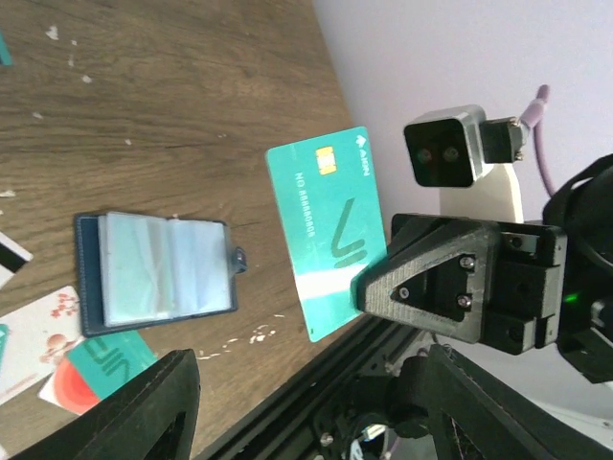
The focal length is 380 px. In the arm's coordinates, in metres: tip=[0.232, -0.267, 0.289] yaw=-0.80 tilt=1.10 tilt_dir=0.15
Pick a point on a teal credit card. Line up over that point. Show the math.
Teal credit card: at (322, 176)
Spot straight below the gripper: (22, 379)
Gap right in the image ≈ 0.031 m
Gap up in the image ≈ 0.078 m
Image right, in the arm's axes = (cos(yaw), sin(yaw)) = (cos(-0.80), sin(-0.80)) = (0.697, -0.717)
Image up, in the arm's axes = (-sin(yaw), cos(yaw)) = (0.717, 0.697)
Move = gap right · image right + gap up · image up = 0.031 · (0.697, -0.717) + 0.078 · (0.717, 0.697) = (0.078, 0.032) m
New position = tip + move = (0.232, -0.267) + (0.078, 0.032) = (0.310, -0.235) m
Distance to move = √(0.078² + 0.032²) = 0.084 m
Lined up already (within 0.02 m)? 0.084 ≥ 0.02, so no
